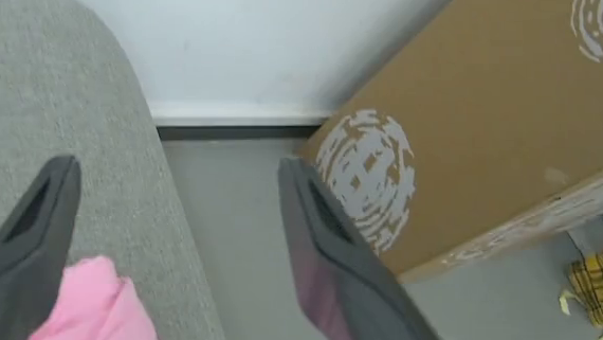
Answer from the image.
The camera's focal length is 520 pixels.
Question: the camera and the brown cardboard box seen at (566, 73) less than 65 cm apart? Write 1 for yes and 0 for no.
Answer: 1

Question: Can you tell how far the spot at (395, 140) is from the camera?
Answer: 61.9 cm

Question: The spot at (219, 206) and the spot at (470, 240): which is further from the camera?
Answer: The spot at (219, 206)

Question: Say whether the spot at (329, 13) sits closer to the lens than the spot at (569, 67) does. Write 1 for yes and 0 for no.
Answer: 0

